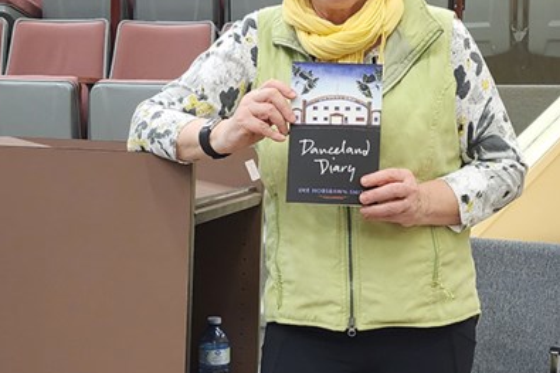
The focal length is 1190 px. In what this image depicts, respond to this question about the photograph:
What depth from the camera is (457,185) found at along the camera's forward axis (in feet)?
5.10

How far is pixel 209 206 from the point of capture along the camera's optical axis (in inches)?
66.4

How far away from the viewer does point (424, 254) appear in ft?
5.14

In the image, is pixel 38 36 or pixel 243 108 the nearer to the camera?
pixel 243 108

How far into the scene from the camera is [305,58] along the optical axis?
5.18 ft

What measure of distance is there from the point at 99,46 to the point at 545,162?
1.78 m

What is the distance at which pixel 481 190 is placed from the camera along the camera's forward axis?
5.11 ft

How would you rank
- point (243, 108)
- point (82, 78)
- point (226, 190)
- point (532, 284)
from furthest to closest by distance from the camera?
point (82, 78) → point (532, 284) → point (226, 190) → point (243, 108)

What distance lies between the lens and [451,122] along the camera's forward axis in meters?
1.60

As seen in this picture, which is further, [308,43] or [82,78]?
[82,78]

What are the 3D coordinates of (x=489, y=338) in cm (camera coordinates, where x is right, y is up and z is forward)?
(50, -36, 280)

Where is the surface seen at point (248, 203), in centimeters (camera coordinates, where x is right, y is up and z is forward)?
(-5, -3, 190)

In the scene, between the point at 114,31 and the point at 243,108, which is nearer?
the point at 243,108

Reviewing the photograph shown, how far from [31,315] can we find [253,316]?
0.49m

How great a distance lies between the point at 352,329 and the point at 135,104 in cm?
238

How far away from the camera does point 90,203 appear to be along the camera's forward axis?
1.57 metres

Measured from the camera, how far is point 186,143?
4.90ft

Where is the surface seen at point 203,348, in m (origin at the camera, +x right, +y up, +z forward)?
(-0.12, -0.26, 1.94)

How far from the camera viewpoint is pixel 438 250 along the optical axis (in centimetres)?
158

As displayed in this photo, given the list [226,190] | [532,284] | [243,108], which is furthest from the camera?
[532,284]

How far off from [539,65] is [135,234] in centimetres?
241

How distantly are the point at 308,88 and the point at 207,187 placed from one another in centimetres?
37

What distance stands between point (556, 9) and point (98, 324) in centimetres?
257
